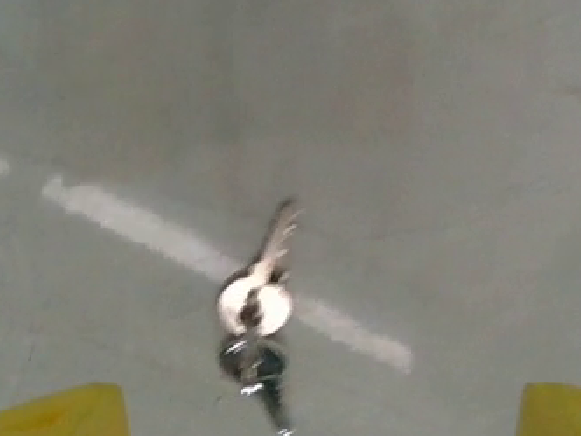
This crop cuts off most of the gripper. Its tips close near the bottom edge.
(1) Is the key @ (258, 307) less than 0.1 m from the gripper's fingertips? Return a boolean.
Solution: True
